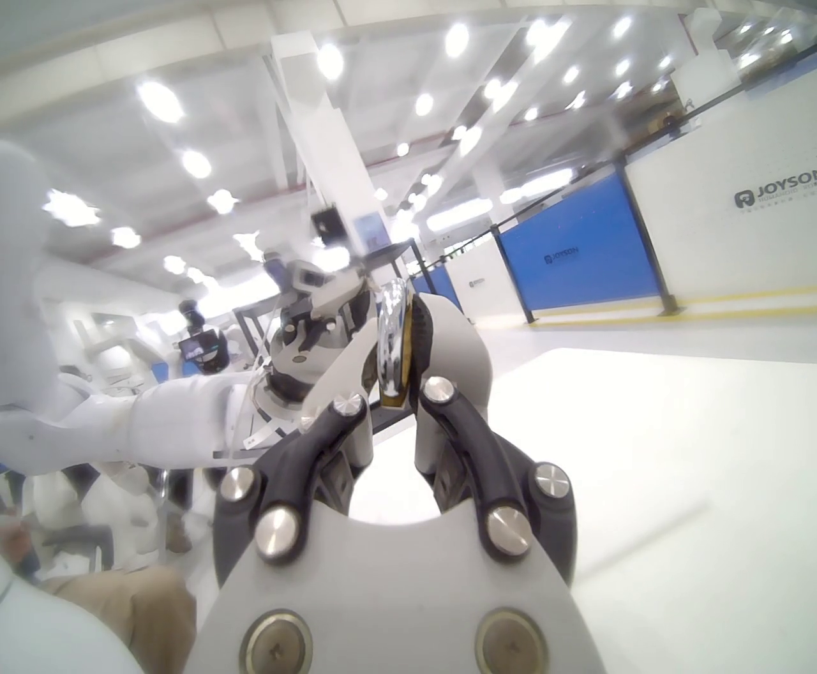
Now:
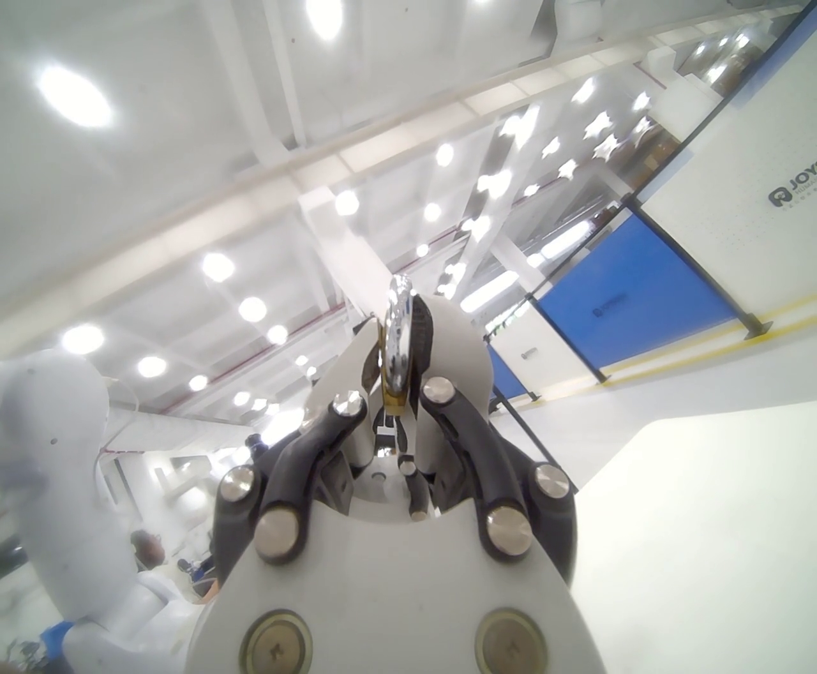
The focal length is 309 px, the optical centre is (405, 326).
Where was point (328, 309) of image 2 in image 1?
[286, 187]
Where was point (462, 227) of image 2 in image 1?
[451, 134]
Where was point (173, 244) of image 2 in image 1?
[110, 61]
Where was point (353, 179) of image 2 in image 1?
[345, 34]
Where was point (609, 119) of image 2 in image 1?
[632, 66]
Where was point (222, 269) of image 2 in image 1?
[167, 108]
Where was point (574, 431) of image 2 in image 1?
[493, 358]
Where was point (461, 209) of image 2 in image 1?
[456, 113]
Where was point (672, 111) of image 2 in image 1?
[692, 80]
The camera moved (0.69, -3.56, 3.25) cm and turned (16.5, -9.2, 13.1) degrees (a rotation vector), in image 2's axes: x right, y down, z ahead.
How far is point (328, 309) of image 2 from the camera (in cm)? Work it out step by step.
Match in image 1: (286, 187)
Lens distortion: small
Corrected for the turn = (286, 187) rotated by (-16.5, 9.2, -13.1) degrees = (331, 309)
Disparity in x = 331 - 328 = 3 px, too small to triangulate
Estimated depth ≈ 636.8 cm
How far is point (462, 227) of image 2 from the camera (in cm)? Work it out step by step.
Match in image 1: (451, 134)
Lens distortion: small
Corrected for the turn = (451, 134) rotated by (-16.5, 9.2, -13.1) degrees = (463, 228)
Disparity in x = 463 - 462 = 1 px, too small to triangulate
Estimated depth ≈ 660.6 cm
